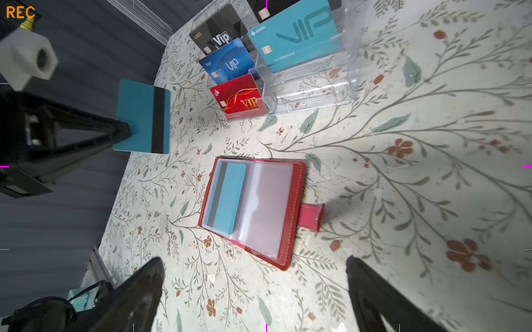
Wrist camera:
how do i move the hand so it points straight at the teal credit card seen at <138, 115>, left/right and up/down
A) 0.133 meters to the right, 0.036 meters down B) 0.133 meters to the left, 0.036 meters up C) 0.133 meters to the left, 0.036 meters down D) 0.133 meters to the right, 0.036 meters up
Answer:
B) 0.133 meters to the left, 0.036 meters up
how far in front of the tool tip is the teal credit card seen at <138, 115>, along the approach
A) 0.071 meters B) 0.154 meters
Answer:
B) 0.154 meters
